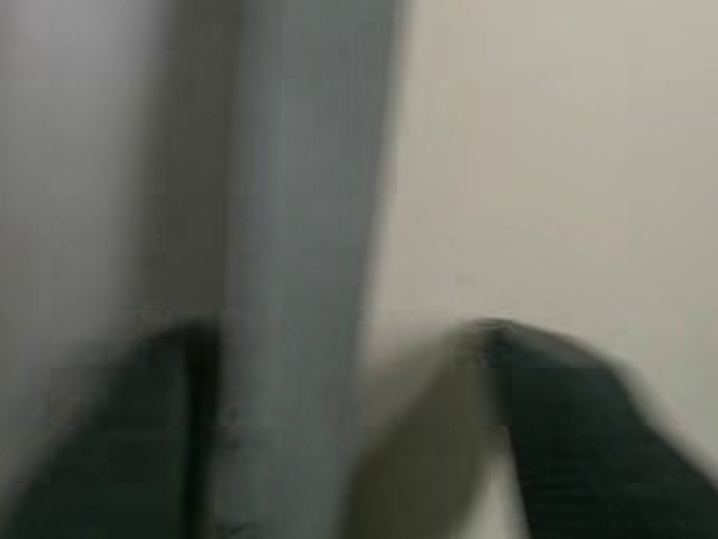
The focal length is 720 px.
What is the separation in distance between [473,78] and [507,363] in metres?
0.04

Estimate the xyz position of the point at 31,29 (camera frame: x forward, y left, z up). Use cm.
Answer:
(9.9, 4.7, 3.5)

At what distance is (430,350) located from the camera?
101 mm

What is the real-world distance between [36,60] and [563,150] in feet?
0.26

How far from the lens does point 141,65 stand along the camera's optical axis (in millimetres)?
104

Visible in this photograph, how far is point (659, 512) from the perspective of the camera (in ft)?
0.22

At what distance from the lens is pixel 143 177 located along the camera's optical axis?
0.10 meters

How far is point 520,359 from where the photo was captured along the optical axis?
9.2cm

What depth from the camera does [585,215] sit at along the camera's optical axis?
107 mm

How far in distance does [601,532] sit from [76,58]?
9.1 centimetres

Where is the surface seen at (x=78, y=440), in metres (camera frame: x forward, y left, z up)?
(0.067, 0.027, -0.017)

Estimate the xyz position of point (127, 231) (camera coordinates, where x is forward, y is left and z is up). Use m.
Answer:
(0.101, 0.034, 0.006)

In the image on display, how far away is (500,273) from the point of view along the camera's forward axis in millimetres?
104

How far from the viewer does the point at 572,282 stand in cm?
10.5

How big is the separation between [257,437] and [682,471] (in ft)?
0.14

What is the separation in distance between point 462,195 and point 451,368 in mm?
25

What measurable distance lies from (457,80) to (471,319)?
35mm

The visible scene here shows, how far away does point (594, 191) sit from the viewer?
0.353ft
